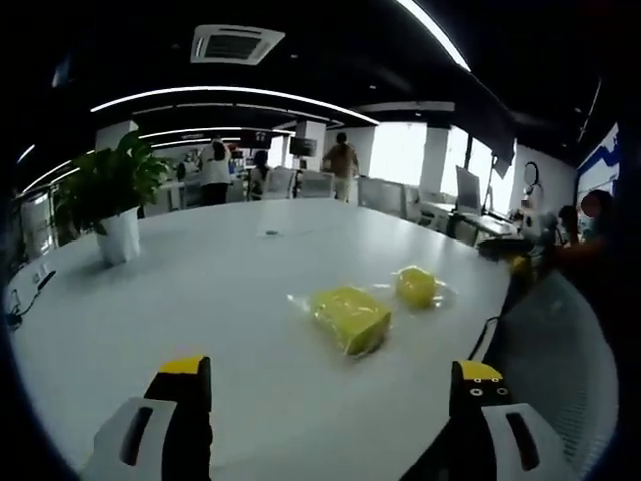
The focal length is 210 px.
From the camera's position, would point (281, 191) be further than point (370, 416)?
Yes

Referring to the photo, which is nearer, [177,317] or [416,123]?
[177,317]

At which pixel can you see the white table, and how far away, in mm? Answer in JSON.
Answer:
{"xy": [200, 290], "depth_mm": 304}

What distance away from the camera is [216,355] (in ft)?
0.668

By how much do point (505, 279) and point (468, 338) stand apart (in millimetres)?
398

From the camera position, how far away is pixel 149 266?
330 millimetres

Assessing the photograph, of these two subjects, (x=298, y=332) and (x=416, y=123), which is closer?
(x=298, y=332)

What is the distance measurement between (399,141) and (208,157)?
3897mm

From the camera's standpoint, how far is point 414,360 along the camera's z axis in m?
0.236

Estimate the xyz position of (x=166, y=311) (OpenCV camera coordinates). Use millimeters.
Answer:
(-246, 76, 241)

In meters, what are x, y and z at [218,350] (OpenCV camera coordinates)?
(-0.133, 0.106, 0.211)

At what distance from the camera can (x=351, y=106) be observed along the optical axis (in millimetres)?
3696

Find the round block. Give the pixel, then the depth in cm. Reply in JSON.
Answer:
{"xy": [415, 286], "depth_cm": 35.8}

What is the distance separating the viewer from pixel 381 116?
395.7 centimetres

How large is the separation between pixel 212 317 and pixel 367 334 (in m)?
0.209

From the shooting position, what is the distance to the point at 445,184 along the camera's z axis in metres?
3.623

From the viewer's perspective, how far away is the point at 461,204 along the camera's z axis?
2.868 ft

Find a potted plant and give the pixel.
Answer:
(112, 199)

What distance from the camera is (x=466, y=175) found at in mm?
860

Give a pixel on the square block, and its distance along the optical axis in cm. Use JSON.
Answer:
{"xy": [350, 316], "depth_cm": 25.0}

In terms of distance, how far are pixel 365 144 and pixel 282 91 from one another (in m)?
2.409
